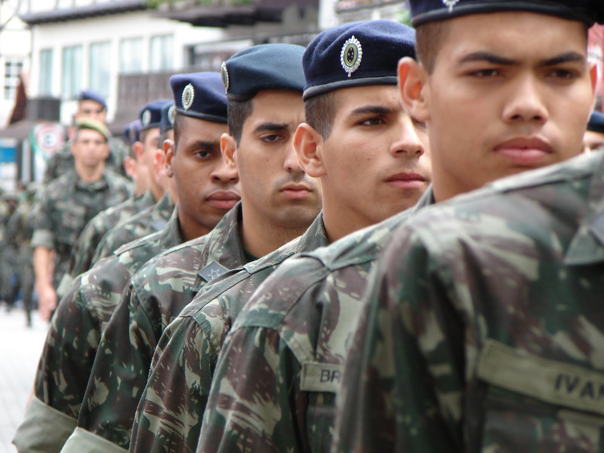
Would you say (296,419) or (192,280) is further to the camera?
(192,280)

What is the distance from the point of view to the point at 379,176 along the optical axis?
4893 mm

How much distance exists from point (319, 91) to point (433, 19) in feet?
6.17

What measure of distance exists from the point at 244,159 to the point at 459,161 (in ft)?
10.7

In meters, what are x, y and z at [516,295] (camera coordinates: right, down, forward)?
(0.27, 0.09, 2.44)

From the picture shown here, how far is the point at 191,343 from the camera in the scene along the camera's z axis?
5410 millimetres

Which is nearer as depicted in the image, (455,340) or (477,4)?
(455,340)

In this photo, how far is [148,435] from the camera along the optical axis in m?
5.54

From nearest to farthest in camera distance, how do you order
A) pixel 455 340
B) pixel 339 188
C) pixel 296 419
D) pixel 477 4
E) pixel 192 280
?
pixel 455 340, pixel 477 4, pixel 296 419, pixel 339 188, pixel 192 280

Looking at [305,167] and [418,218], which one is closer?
[418,218]

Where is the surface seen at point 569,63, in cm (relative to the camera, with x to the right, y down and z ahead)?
(47, -28, 337)

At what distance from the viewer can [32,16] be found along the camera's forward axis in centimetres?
7424

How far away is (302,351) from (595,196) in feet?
5.06

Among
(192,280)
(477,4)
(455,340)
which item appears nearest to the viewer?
(455,340)

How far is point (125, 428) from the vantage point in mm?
6839

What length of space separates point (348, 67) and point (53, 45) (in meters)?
70.5

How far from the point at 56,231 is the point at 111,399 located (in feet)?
39.1

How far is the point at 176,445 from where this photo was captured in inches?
213

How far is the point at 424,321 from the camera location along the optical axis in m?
2.46

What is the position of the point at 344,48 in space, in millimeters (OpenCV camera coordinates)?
(115, -480, 5217)

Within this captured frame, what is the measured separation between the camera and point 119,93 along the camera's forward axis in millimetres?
57730

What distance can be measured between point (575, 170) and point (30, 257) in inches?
1303

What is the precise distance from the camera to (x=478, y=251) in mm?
2454
